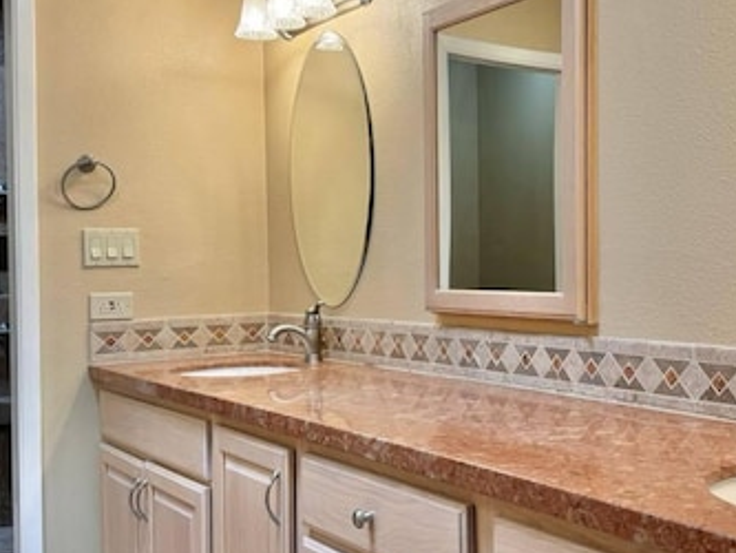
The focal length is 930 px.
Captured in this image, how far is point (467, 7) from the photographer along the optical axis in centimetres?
219

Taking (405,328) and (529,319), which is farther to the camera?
(405,328)

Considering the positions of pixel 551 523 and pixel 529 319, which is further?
pixel 529 319

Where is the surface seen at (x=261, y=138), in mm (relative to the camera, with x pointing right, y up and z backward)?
(-348, 461, -3182)

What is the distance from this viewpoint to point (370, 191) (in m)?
2.61

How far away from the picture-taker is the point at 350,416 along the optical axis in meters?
1.73

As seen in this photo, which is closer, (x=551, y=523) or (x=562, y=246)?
(x=551, y=523)

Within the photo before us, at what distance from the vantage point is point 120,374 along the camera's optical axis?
2.67 meters

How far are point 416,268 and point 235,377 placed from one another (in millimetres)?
569

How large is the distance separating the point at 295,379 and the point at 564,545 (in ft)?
4.31

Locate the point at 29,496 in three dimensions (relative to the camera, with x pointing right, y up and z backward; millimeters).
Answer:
(-963, -633, -2832)

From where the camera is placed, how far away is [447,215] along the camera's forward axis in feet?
7.48

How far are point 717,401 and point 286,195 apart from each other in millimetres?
1802

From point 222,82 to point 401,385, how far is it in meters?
1.41

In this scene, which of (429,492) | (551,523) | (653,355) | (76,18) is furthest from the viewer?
(76,18)

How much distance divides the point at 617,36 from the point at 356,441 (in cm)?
92

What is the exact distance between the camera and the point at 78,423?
114 inches

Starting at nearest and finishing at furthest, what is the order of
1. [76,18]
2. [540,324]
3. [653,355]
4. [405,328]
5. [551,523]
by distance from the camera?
1. [551,523]
2. [653,355]
3. [540,324]
4. [405,328]
5. [76,18]

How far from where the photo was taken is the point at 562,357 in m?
1.93

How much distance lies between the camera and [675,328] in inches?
65.2

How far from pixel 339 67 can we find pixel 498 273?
965mm

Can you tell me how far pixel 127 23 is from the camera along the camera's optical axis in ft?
9.71

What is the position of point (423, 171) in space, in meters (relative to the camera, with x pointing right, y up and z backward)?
(0.14, 0.27, -2.38)
